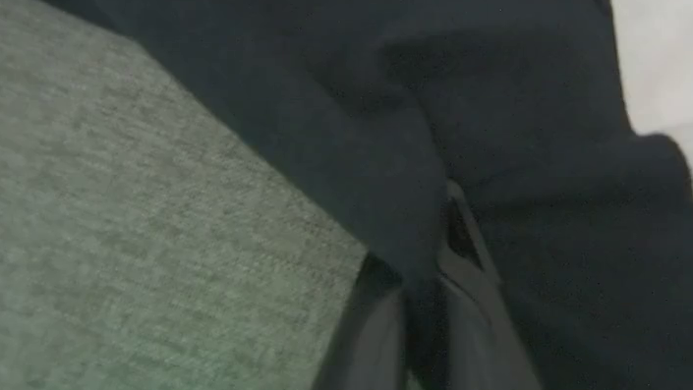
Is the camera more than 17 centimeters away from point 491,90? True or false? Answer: false
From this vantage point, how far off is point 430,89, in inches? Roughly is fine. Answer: ~4 inches
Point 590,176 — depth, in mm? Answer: ~94 millimeters
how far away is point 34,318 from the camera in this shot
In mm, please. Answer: ~93 millimeters
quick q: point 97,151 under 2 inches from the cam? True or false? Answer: false
